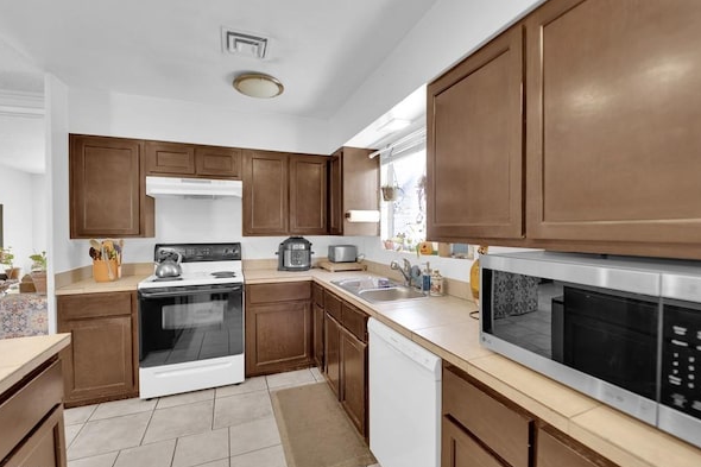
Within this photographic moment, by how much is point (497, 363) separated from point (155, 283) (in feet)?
8.23

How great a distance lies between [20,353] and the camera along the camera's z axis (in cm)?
112

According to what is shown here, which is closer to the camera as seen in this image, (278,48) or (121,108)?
(278,48)

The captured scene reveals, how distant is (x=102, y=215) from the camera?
2679 mm

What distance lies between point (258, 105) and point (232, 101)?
23 centimetres

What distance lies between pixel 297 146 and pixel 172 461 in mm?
2768

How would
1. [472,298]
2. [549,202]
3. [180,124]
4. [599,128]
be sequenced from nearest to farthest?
[599,128] < [549,202] < [472,298] < [180,124]

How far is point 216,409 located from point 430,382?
6.19 feet

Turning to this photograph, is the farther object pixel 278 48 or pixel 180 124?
pixel 180 124

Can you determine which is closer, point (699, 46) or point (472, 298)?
point (699, 46)

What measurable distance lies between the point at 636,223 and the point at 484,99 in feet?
2.55

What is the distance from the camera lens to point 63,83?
8.52 ft

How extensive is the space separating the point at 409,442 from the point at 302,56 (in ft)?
7.70

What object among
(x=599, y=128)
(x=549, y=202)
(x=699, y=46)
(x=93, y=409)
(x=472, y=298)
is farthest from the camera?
(x=93, y=409)

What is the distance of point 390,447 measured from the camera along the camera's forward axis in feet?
5.11

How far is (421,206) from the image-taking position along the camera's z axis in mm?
2584

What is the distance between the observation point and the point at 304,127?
342cm

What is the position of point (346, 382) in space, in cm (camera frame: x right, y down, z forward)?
(-3, 102, 217)

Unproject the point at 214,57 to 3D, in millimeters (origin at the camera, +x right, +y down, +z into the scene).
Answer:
(-938, -1214, 2208)

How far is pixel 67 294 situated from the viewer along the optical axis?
236 cm

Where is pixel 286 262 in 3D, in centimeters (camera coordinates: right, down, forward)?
(-65, 29, 325)

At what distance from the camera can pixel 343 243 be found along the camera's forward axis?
12.2 ft

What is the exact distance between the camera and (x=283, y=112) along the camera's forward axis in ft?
10.7
